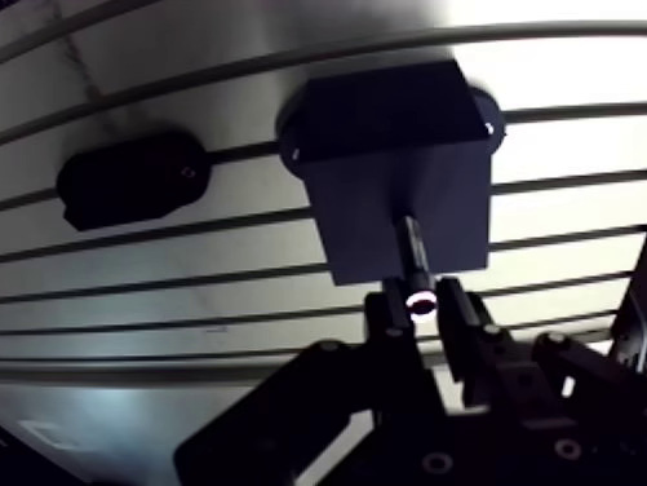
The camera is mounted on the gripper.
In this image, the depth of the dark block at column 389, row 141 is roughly 186 mm.
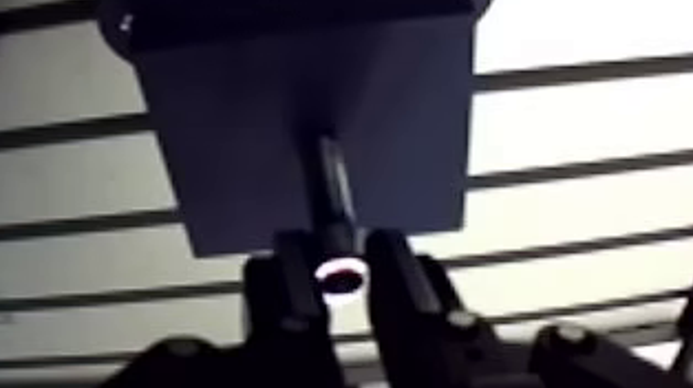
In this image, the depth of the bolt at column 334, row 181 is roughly 188 mm.
